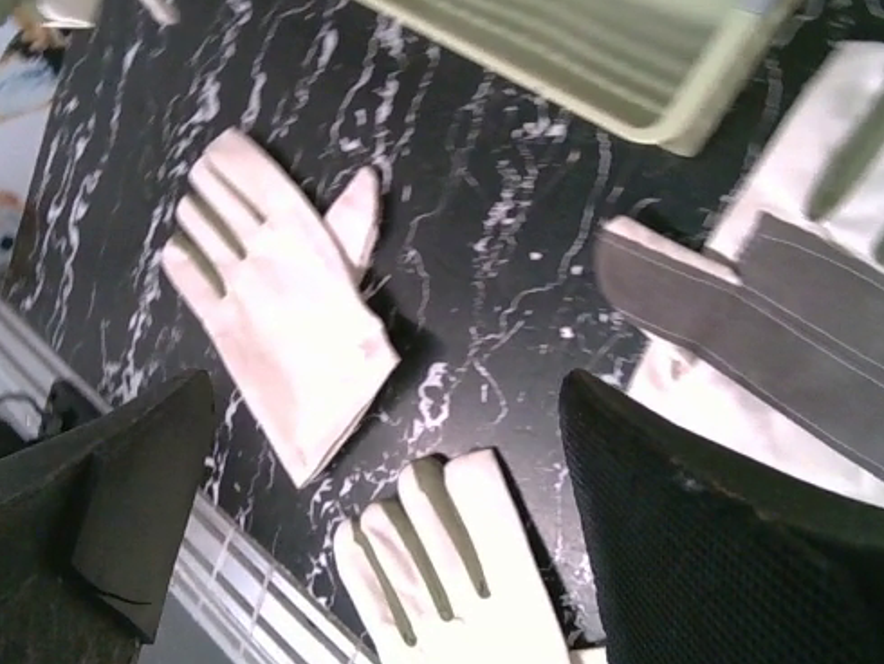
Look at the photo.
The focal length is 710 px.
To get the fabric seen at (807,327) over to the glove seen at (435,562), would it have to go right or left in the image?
Left.
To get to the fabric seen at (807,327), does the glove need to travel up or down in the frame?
Up.
